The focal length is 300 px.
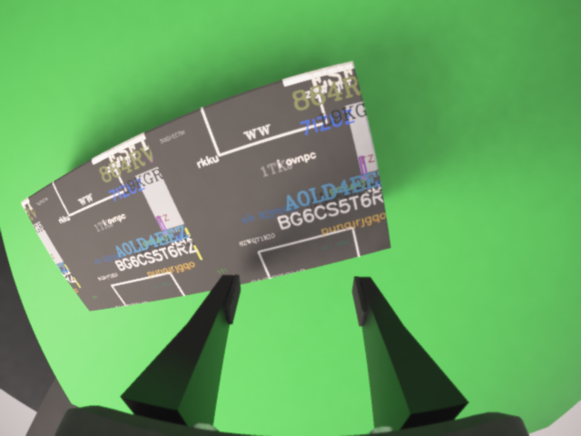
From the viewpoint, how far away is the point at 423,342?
21.8 cm

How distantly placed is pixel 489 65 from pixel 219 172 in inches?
5.95

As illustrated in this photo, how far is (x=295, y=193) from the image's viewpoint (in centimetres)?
11.1

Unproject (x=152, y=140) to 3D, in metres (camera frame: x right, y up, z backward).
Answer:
(-0.052, 0.029, -0.101)

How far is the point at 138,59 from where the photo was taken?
0.407 ft

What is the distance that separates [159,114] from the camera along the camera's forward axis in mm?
138

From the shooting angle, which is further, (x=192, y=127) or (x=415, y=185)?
(x=415, y=185)

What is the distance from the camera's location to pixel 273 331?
0.208m

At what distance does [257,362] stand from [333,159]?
19.3cm

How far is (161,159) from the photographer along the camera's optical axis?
0.105 meters

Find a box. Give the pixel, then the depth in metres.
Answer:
(221, 195), 0.112 metres

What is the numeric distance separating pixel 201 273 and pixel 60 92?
139mm

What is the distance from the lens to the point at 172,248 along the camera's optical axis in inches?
4.84

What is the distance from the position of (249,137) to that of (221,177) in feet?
0.061

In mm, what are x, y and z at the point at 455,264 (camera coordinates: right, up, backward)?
(113, -32, -181)

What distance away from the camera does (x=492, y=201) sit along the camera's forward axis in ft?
0.520

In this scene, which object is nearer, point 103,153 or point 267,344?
point 103,153

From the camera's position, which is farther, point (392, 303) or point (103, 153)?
point (392, 303)
